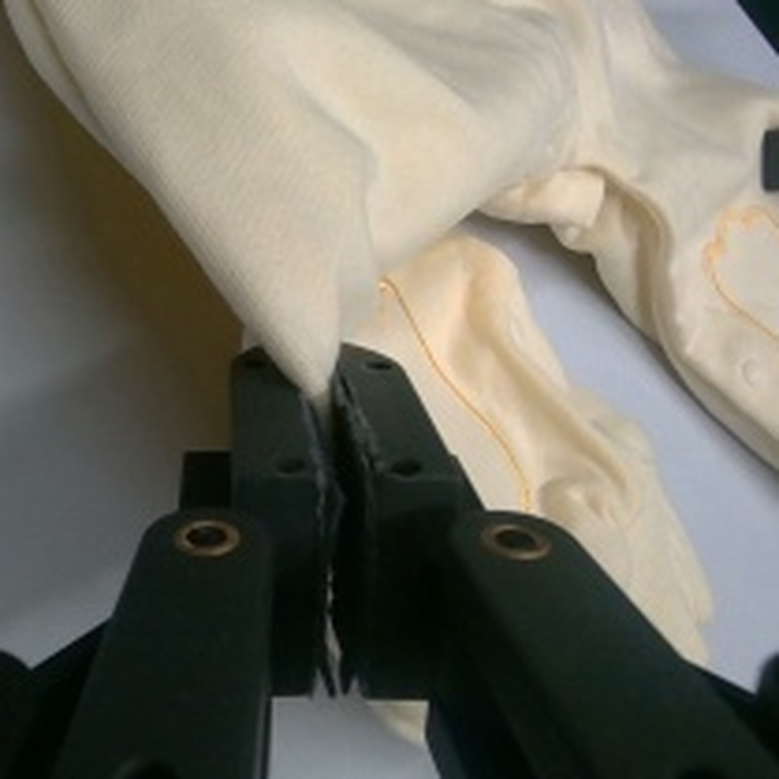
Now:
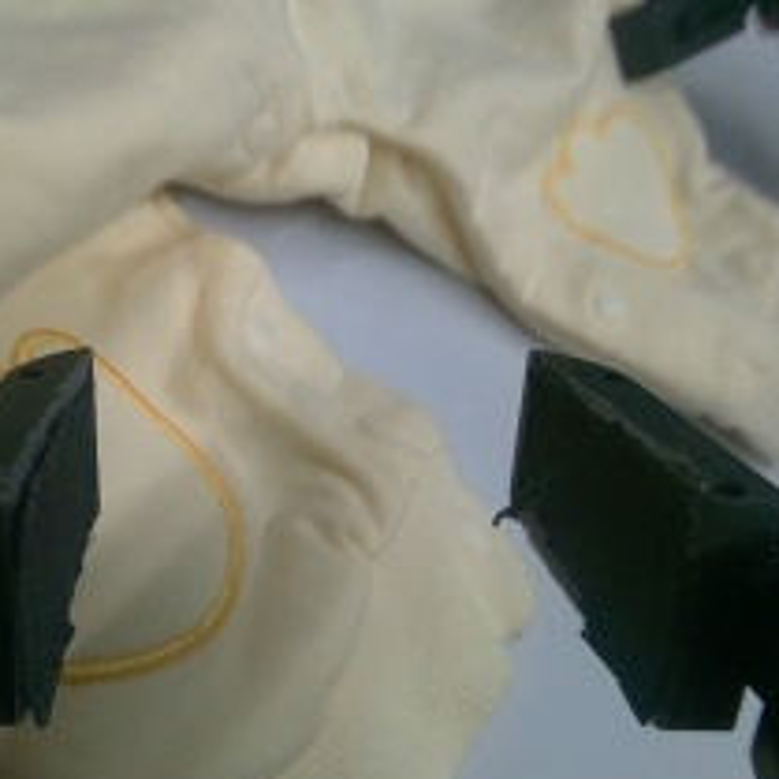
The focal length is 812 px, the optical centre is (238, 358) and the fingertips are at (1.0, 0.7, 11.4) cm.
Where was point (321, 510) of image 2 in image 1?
[587, 486]
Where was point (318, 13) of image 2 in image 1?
[584, 67]
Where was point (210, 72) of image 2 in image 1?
[549, 99]
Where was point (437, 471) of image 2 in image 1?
[654, 480]
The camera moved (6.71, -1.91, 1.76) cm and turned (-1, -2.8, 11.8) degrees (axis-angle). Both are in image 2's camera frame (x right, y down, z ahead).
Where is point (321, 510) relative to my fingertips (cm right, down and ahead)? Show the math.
Same point in image 1: (587, 486)
Lens distortion: small
Corrected for the turn = (587, 486) rotated by (1, 2.8, -11.8) degrees = (652, 395)
Parallax in x = 652 − 321 = 331 px
Pixels from centre = 652 − 238 = 414 px
Depth = (focal length × move right − pixels from centre × move ahead) / parallax = (812 × 6.71 − 414 × 1.76) / 331 = (5448.52 − 728.64) / 331 = 4719.88 / 331 = 14.3 cm
Right of the camera = (x − centre x) × depth / focal length = (321 − 238) × 14.3 / 812 = 1.5 cm
Down from the camera = (y − centre y) × depth / focal length = (510 − 358) × 14.3 / 812 = 2.7 cm
Offset = (right, down, depth) − fingertips = (1.5, 2.7, 14.3) − (1.0, 0.7, 11.4) = (0.5, 2.0, 2.9) cm
Is that point where the fingertips would close? no
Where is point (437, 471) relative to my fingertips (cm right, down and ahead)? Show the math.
Same point in image 1: (654, 480)
Lens distortion: small
Corrected for the turn = (654, 480) rotated by (1, 2.8, -11.8) degrees = (720, 375)
Parallax in x = 720 − 437 = 283 px
Pixels from centre = 720 − 238 = 482 px
Depth = (focal length × move right − pixels from centre × move ahead) / parallax = (812 × 6.71 − 482 × 1.76) / 283 = (5448.52 − 848.32) / 283 = 4600.2 / 283 = 16.3 cm
Right of the camera = (x − centre x) × depth / focal length = (437 − 238) × 16.3 / 812 = 4.0 cm
Down from the camera = (y − centre y) × depth / focal length = (471 − 358) × 16.3 / 812 = 2.3 cm
Offset = (right, down, depth) − fingertips = (4.0, 2.3, 16.3) − (1.0, 0.7, 11.4) = (3.0, 1.6, 4.9) cm
Is that point where the fingertips would close? no
